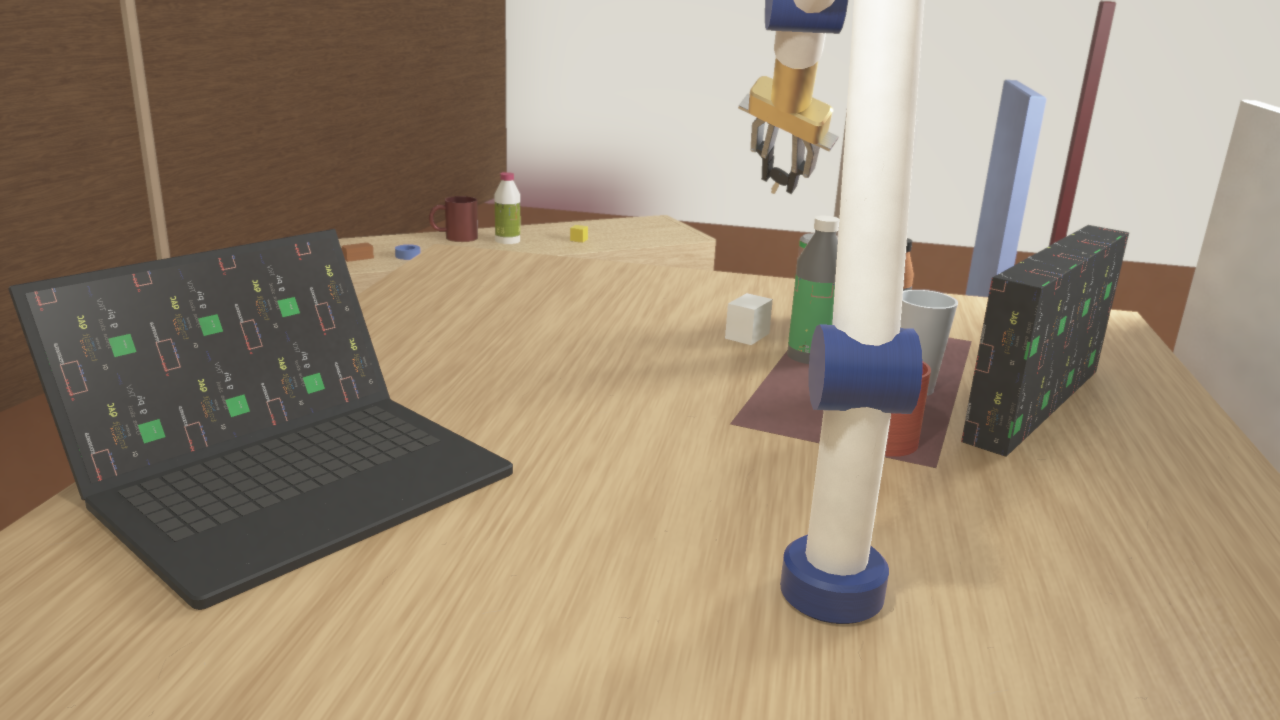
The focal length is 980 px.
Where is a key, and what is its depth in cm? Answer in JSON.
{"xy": [779, 178], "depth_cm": 116.6}
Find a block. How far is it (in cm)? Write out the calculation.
Pixel: (748, 318)
Edge pixels: (746, 343), (751, 294)
Size in the image = √((751 − 746)² + (343 − 294)²) = 49 px
Physical size ≈ 6.6 cm
Distance from the camera = focal length × physical size ÷ size in the image = 980 × 6.6 ÷ 49 = 132.0 cm
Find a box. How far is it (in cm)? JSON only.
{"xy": [1042, 336], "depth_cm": 100.3}
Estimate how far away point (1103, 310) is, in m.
1.192
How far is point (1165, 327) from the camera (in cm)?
435.1
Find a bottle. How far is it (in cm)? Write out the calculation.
Pixel: (813, 288)
Edge pixels: (806, 363), (822, 216)
Size in the image = √((822 − 806)² + (363 − 216)²) = 148 px
Physical size ≈ 18.5 cm
Distance from the camera = focal length × physical size ÷ size in the image = 980 × 18.5 ÷ 148 = 122.5 cm
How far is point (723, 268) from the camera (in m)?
4.896
